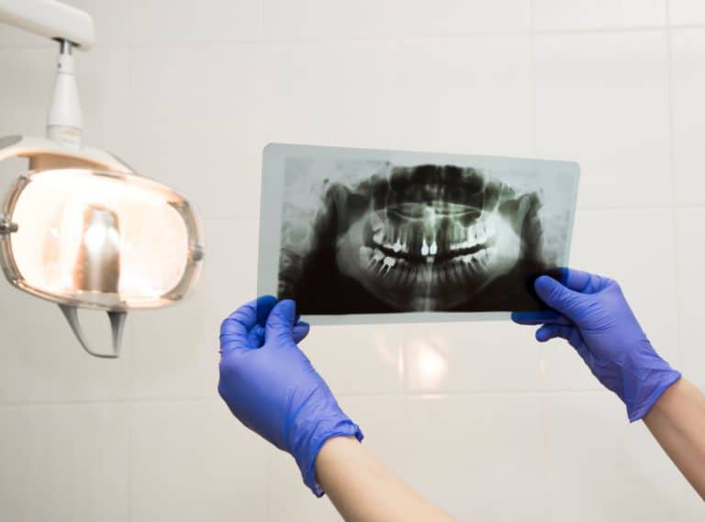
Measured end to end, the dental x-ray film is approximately 286 millimeters.
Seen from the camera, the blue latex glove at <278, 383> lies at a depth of 818 millimeters.
